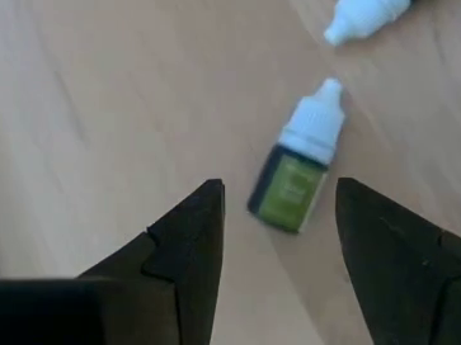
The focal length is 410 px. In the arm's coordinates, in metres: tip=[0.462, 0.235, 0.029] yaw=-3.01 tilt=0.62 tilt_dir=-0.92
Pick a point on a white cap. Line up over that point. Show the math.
White cap: pixel (371, 4)
Going straight down, the gripper lands at: (287, 192)
Gap right in the picture ≈ 0.027 m
Gap up in the picture ≈ 0.056 m
Picture right, in the arm's axes = (cos(yaw), sin(yaw)) = (cos(-3.01), sin(-3.01)) = (-0.991, -0.131)
Picture up, in the arm's axes = (-sin(yaw), cos(yaw)) = (0.131, -0.991)
Move = gap right · picture right + gap up · picture up = 0.027 · (-0.991, -0.131) + 0.056 · (0.131, -0.991) = (-0.019, -0.059) m
Target = tip + move = (0.462, 0.235) + (-0.019, -0.059) = (0.443, 0.176) m
Length of the move = √((-0.019)² + (-0.059)²) = 0.062 m
Lined up before the move (within 0.02 m)? 0.062 ≥ 0.02, so no
